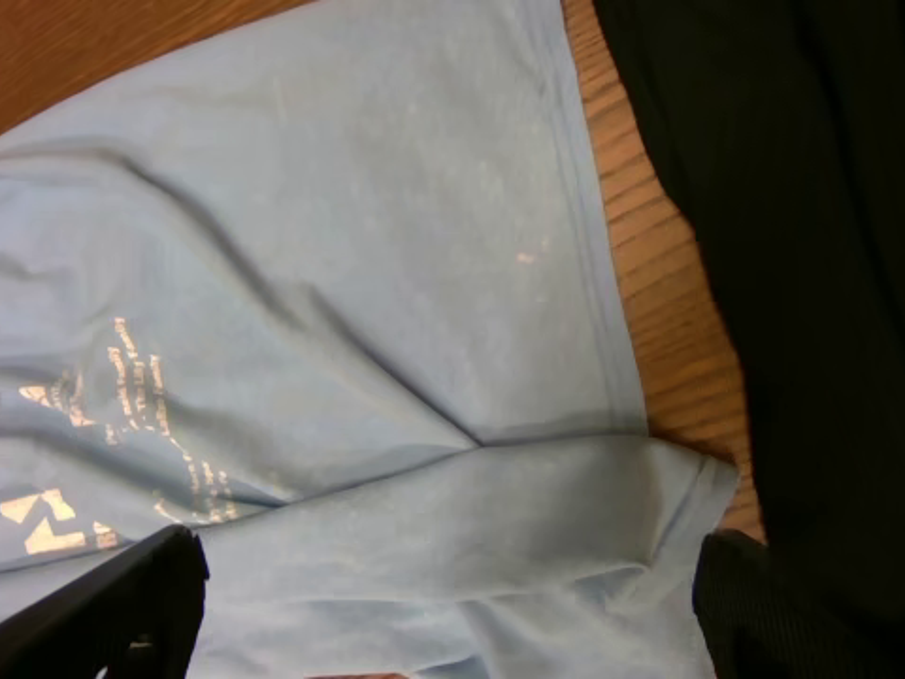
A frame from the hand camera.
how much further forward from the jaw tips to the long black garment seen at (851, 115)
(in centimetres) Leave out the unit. 15.7
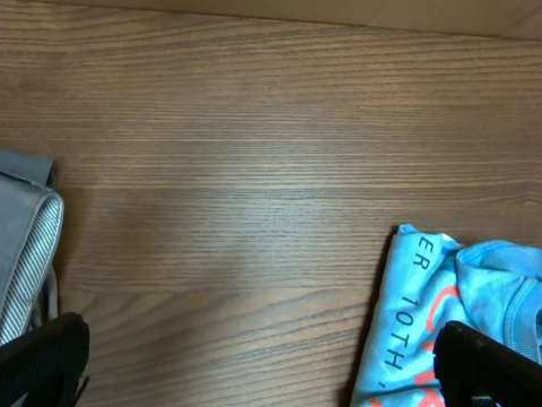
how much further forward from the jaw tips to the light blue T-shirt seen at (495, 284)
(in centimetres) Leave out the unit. 16.7
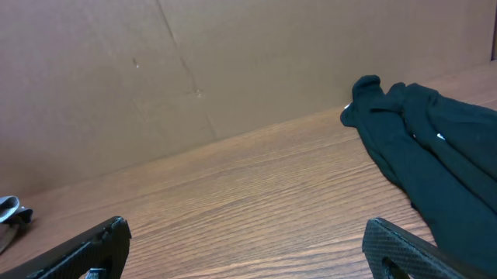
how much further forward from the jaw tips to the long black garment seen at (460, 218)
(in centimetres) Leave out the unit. 12.3
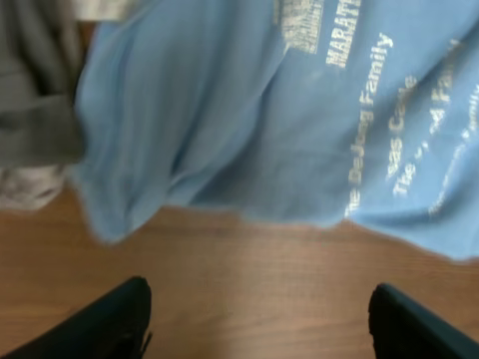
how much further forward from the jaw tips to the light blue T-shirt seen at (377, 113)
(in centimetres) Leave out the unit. 13.7
